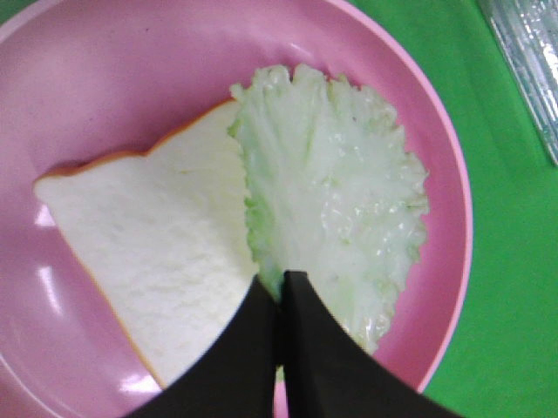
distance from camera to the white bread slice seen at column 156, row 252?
15.5cm

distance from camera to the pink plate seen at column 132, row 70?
16.4cm

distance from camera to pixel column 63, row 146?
16.1cm

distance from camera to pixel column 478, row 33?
21.8cm

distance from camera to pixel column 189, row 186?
15.6cm

